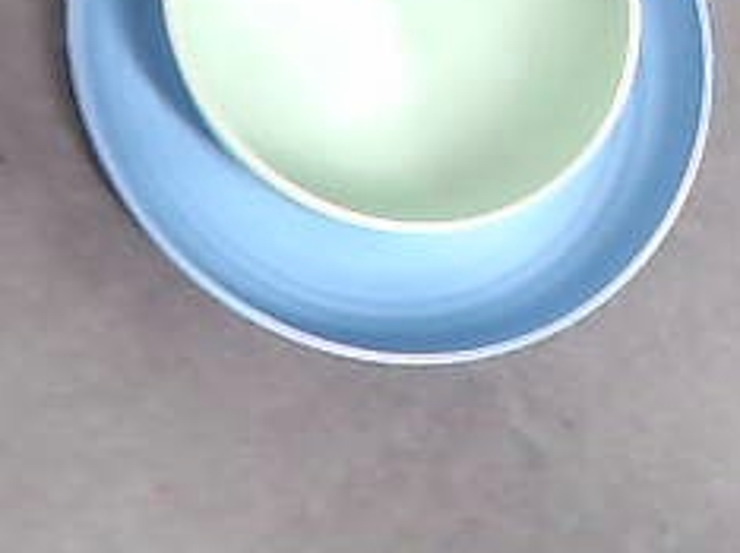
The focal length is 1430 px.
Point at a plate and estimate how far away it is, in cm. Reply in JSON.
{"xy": [352, 289], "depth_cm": 43.2}
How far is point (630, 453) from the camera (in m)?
0.447
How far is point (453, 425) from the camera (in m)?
0.438
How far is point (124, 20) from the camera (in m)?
0.433
